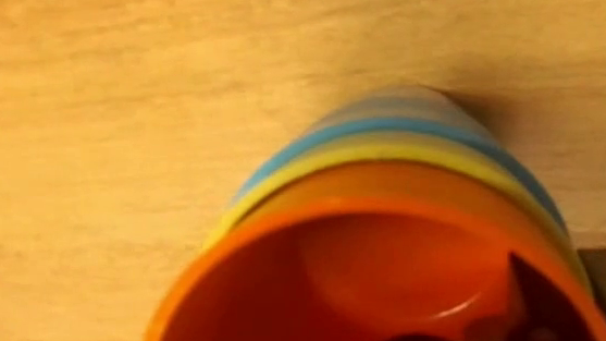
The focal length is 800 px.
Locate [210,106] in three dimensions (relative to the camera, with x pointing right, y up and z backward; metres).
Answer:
(-0.028, 0.020, -0.258)

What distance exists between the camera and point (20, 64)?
0.271m

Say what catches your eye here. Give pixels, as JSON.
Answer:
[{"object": "orange cup", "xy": [258, 337]}]

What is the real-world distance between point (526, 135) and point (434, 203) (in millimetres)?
115

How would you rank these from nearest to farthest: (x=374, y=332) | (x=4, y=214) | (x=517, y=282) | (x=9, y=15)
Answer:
(x=517, y=282) → (x=374, y=332) → (x=9, y=15) → (x=4, y=214)

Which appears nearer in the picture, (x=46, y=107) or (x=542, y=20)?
(x=542, y=20)

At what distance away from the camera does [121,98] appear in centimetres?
26.6

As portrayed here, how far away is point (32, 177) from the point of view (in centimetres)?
28.9

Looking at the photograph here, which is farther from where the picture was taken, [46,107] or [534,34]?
[46,107]

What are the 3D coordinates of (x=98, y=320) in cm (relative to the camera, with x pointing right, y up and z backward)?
(-7.5, -5.7, -31.0)

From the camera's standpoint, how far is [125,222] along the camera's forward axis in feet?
0.941

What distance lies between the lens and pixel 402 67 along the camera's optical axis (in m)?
0.234

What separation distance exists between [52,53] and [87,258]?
7.5cm

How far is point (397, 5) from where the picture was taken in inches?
8.95

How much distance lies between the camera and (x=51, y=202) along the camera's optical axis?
0.291 metres

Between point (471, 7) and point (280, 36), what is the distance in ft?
0.188

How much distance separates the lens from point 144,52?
25.7 centimetres

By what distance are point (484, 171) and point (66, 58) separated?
0.164 m
